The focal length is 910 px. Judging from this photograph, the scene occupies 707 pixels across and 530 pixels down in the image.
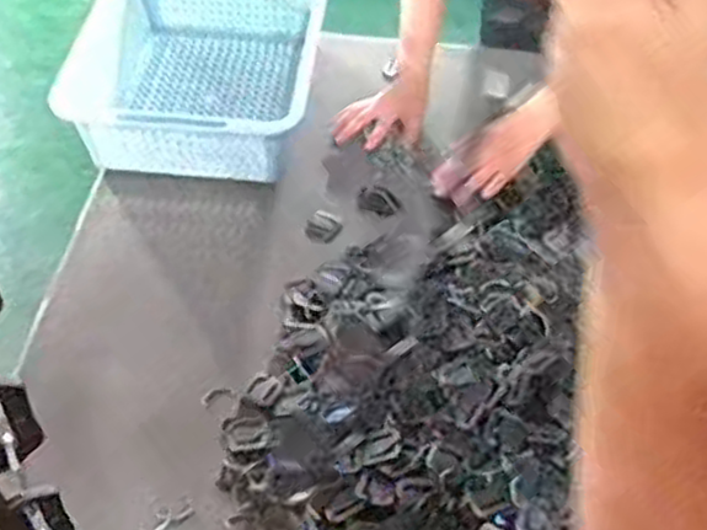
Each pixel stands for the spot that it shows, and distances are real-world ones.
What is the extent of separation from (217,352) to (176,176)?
28.5 centimetres

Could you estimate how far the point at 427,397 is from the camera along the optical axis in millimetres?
902

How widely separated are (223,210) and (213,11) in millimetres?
367

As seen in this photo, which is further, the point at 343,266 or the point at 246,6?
the point at 246,6

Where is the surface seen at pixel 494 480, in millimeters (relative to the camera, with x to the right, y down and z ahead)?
(128, 194, 837)

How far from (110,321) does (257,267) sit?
181 millimetres

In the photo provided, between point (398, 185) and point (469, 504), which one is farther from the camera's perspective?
point (398, 185)

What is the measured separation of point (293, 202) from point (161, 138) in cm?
18.2

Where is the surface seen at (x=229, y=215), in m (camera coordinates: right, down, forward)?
(-0.156, -0.062, 1.131)

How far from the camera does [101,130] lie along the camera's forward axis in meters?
1.112

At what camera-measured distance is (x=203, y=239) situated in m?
1.105

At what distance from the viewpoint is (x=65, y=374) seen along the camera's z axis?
0.936 m

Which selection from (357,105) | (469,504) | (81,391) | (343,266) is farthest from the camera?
(357,105)

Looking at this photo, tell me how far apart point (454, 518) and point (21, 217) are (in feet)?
5.505

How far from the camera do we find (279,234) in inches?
43.84

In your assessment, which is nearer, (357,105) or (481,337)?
(481,337)

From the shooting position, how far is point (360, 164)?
1.155 m

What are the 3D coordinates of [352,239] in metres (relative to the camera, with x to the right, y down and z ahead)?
(-0.002, -0.031, 1.088)

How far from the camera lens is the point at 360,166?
3.771ft

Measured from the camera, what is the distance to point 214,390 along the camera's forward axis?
3.070 ft

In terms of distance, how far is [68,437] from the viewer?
87.9 cm

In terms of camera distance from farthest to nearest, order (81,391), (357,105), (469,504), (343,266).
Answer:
(357,105) > (343,266) > (81,391) > (469,504)

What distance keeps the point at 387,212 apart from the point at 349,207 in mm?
51
